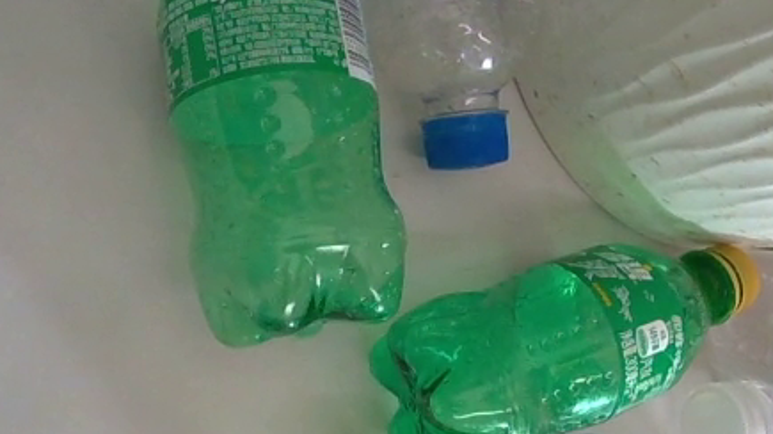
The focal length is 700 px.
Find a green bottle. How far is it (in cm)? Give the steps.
Position in the image: (274, 104)
Edges: (170, 98), (368, 60)
Size in the image = √((368 − 170)² + (98 − 60)²) = 202 px
True size ≈ 5.6 cm
Distance from the camera = focal length × true size ÷ size in the image = 700 × 5.6 ÷ 202 = 19.4 cm
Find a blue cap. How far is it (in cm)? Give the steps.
Position in the image: (468, 139)
Edges: (423, 144), (506, 137)
Size in the image = √((506 − 423)² + (144 − 137)²) = 83 px
True size ≈ 2.9 cm
Distance from the camera = focal length × true size ÷ size in the image = 700 × 2.9 ÷ 83 = 24.5 cm
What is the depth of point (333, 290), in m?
0.186
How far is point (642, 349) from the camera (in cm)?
23.4
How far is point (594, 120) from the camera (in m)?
0.263
